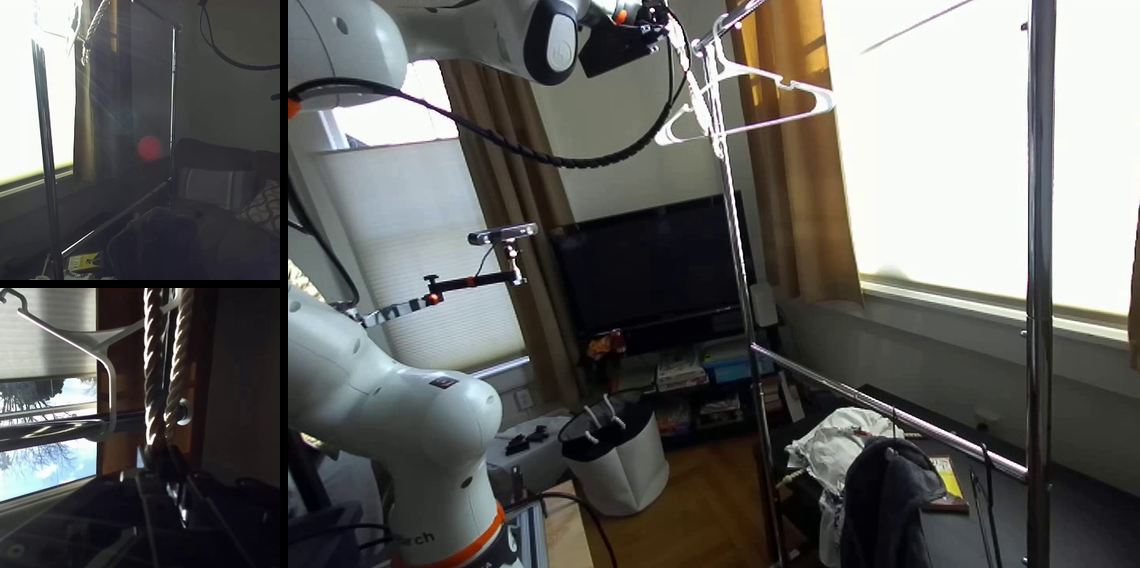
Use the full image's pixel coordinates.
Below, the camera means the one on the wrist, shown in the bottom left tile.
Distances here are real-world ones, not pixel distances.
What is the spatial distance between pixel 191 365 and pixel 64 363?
486mm

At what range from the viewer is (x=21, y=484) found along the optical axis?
1.107 meters

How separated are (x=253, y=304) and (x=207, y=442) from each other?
1.869 ft

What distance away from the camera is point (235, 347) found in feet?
3.799

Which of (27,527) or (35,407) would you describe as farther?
(35,407)

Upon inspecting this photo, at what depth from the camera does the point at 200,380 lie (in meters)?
1.192

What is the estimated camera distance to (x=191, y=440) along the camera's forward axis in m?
1.226

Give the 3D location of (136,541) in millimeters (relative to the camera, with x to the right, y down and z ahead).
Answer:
(-1, 37, 92)

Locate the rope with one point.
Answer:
(152, 366)

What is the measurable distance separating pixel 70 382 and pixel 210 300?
1.984 feet

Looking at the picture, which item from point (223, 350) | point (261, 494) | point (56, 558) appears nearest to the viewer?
point (56, 558)

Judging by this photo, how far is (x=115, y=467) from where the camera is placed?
1.032 metres

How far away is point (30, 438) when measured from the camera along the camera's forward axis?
10.65 inches

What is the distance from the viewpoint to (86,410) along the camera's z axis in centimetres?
116.5

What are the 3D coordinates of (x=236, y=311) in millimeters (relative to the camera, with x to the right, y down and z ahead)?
(358, -438, 1129)

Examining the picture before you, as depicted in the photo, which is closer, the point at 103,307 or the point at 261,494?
the point at 261,494

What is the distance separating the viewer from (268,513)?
0.118 meters

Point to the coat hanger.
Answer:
(95, 340)

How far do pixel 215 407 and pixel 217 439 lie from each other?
0.455 feet
